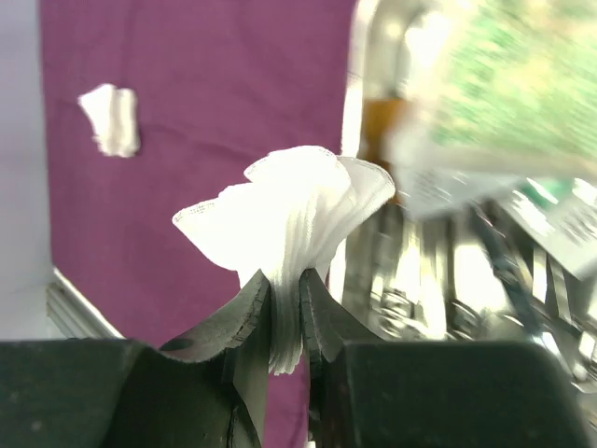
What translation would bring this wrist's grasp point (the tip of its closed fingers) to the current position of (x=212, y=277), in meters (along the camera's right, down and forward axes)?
(-0.080, 0.030, 0.207)

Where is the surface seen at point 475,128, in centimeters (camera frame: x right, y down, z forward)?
(6.9, -3.9, 14.4)

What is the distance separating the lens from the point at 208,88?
32.4 cm

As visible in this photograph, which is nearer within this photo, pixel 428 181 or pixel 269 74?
pixel 428 181

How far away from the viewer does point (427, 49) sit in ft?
0.61

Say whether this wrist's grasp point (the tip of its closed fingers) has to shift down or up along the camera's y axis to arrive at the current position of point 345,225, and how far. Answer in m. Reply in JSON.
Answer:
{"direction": "up", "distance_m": 0.020}

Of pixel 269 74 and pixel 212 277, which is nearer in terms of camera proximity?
pixel 269 74

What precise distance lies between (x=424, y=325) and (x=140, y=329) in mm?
389

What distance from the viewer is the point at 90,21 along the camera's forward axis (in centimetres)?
45.9

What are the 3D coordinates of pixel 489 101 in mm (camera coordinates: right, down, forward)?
(72, -48, 139)

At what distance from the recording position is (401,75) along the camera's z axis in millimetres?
201

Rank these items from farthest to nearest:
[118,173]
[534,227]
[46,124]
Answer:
[46,124]
[118,173]
[534,227]

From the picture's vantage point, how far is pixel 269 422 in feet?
1.08

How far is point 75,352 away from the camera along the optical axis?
3.3 cm

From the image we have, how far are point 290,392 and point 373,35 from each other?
26.6 centimetres

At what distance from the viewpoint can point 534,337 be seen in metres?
0.18

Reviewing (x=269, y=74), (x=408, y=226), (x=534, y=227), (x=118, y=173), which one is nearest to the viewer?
(x=534, y=227)

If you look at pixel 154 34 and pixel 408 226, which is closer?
pixel 408 226

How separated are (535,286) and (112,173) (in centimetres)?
47.6

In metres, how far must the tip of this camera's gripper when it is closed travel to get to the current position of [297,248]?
0.03

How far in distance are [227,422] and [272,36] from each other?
0.27m

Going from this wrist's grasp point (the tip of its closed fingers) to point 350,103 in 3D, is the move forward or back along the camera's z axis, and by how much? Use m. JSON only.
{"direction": "forward", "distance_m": 0.043}

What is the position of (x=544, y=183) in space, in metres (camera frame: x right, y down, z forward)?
(0.108, -0.019, 0.161)

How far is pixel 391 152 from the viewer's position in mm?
190

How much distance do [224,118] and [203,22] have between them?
0.281 ft

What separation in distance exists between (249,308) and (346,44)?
0.19 metres

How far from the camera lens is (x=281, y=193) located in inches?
4.83
